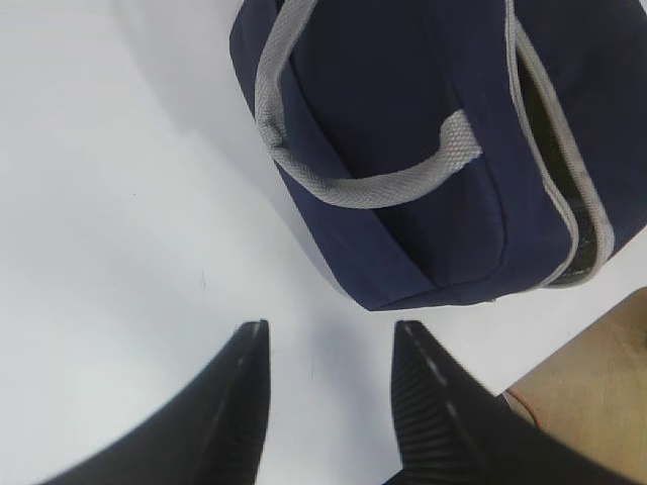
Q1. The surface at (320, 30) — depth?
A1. About 251mm.

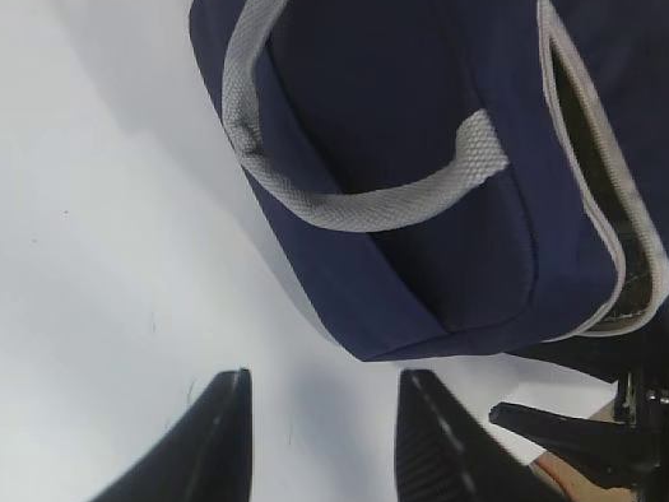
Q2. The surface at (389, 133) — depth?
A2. About 246mm.

